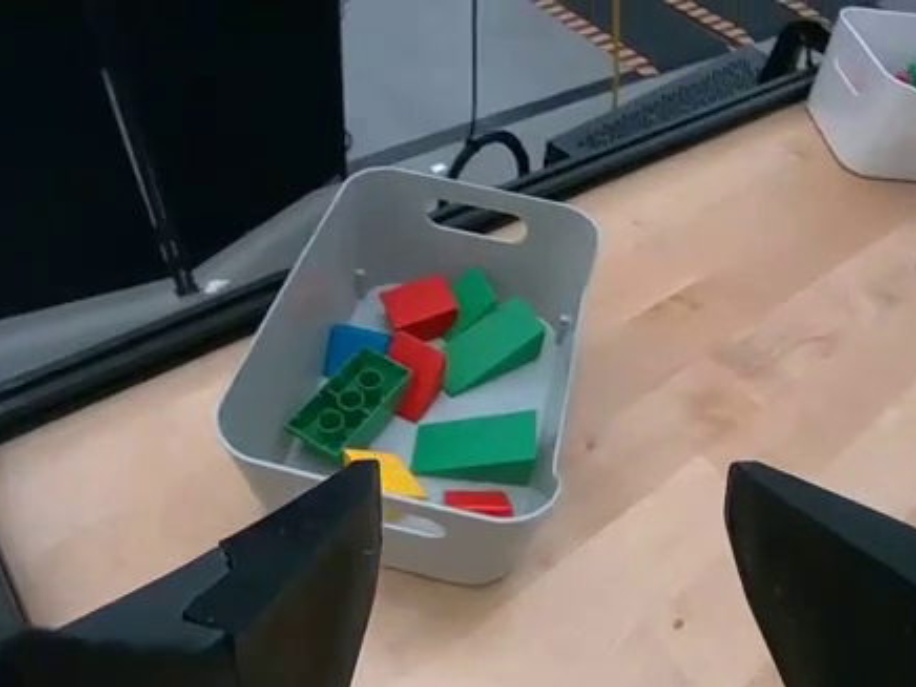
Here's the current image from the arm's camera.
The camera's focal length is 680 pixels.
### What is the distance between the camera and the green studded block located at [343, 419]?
341mm

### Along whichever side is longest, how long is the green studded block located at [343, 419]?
63mm

